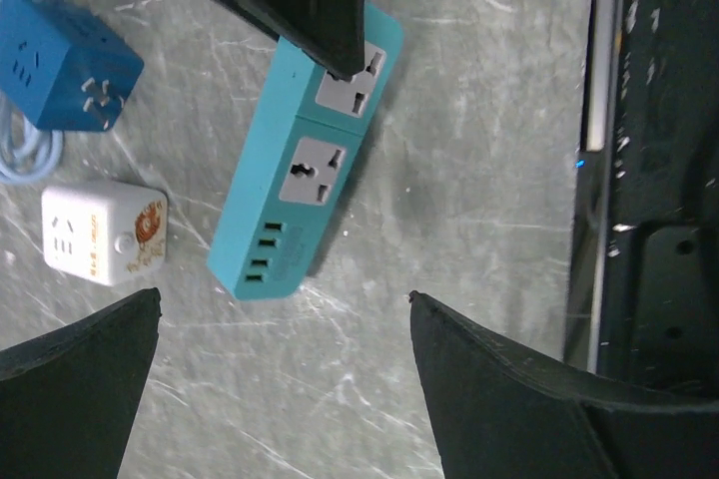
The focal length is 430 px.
Would a gripper moving from the blue plug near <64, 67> to the teal rectangular socket block near <314, 115> need to go leftward in the frame?
no

If the camera had to dodge the blue plug, which way should it dodge, right or left?
right

